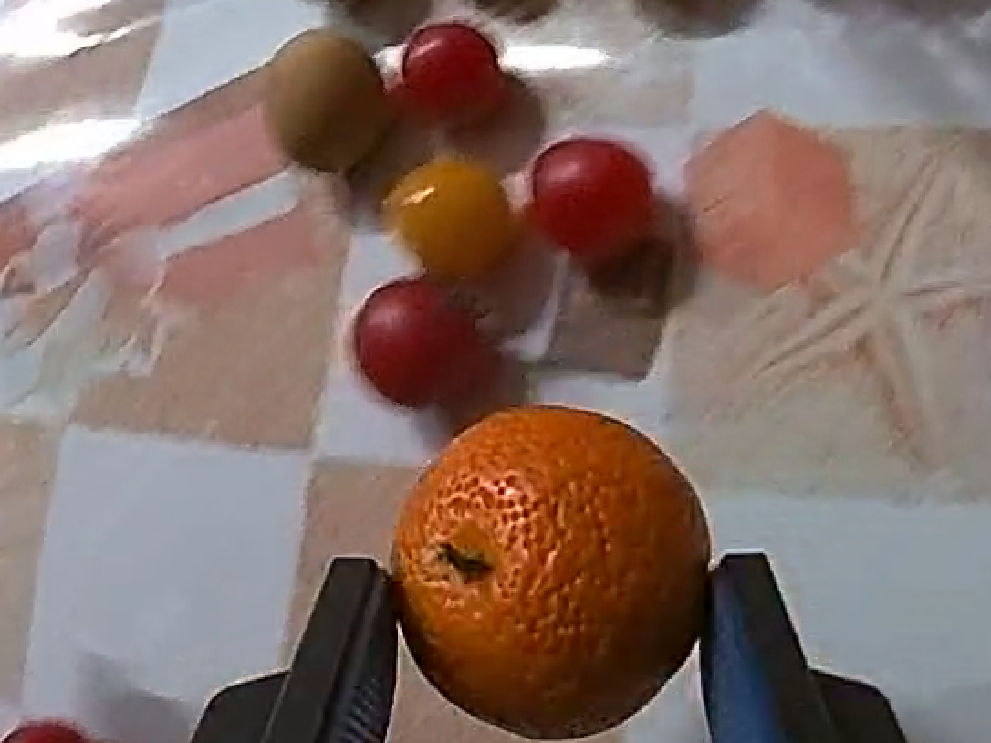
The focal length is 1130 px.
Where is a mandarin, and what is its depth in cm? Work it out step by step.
Position in the image: (553, 574)
Edge pixels: (434, 688), (667, 454)
Apparent size = √((667 - 434)² + (688 - 454)²) = 330 px
Actual size ≈ 3.4 cm
Depth = focal length · actual size / apparent size = 1130 · 3.4 / 330 = 11.6 cm
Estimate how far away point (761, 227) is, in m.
0.184
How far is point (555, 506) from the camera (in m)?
0.109
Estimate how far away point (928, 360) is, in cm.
16.8
